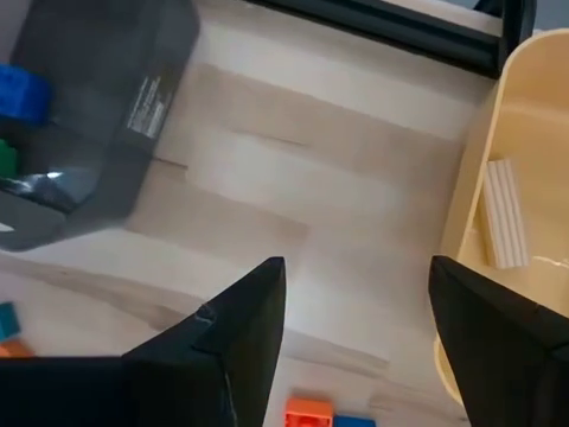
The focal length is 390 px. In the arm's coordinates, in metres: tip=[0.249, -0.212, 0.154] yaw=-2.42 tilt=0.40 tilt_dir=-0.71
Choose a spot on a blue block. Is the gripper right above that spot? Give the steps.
Blue block: at (12, 90)
Where the gripper would land: (359, 246)
Gap right in the picture ~ -0.232 m
Gap up in the picture ~ 0.104 m
Picture right, in the arm's axes = (cos(yaw), sin(yaw)) = (cos(-2.42), sin(-2.42)) = (-0.751, -0.661)
Picture up, in the arm's axes = (-sin(yaw), cos(yaw)) = (0.661, -0.751)
Move = gap right * picture right + gap up * picture up = -0.232 * (-0.751, -0.661) + 0.104 * (0.661, -0.751) = (0.243, 0.075) m
Goal = tip + move = (0.249, -0.212) + (0.243, 0.075) = (0.492, -0.137) m
Length of the move = sqrt(0.243**2 + 0.075**2) = 0.254 m
Lined up (within 0.02 m)? 0.254 >= 0.02, so no
